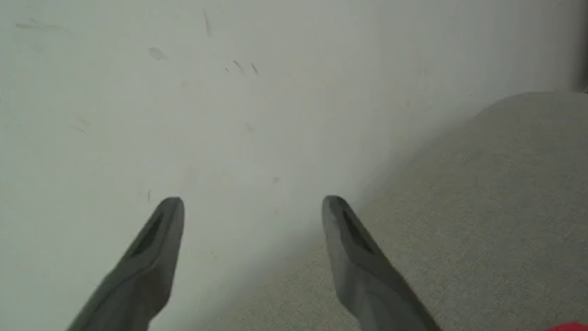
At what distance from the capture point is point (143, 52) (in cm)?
33.0

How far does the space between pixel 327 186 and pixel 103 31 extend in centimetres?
35.4

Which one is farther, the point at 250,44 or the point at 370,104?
the point at 370,104

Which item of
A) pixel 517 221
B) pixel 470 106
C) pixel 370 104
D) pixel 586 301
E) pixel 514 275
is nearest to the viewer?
pixel 586 301

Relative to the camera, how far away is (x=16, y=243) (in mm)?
327

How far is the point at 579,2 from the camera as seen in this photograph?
2.410 ft

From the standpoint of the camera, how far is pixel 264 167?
45.7cm

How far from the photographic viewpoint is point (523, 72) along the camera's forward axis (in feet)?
2.312

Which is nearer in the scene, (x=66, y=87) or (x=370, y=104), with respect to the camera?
(x=66, y=87)

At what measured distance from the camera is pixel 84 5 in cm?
29.0

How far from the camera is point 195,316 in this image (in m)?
0.483

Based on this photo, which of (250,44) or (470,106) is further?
(470,106)

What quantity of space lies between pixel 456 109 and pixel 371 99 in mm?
210

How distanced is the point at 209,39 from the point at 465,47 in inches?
17.19

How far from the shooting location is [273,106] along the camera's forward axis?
431mm

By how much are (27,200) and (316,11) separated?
0.371 meters

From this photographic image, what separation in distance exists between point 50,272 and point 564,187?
557 millimetres

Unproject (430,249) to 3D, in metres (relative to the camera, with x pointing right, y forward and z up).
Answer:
(0.137, 0.368, -0.086)

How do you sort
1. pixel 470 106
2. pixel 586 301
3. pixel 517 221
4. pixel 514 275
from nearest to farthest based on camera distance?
pixel 586 301 → pixel 514 275 → pixel 517 221 → pixel 470 106

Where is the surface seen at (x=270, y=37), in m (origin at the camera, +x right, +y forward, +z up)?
(-0.027, 0.396, 0.146)

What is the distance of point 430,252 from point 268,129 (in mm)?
226

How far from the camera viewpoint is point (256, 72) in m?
0.402

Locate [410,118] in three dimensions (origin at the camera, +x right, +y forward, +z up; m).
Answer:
(0.186, 0.577, 0.075)
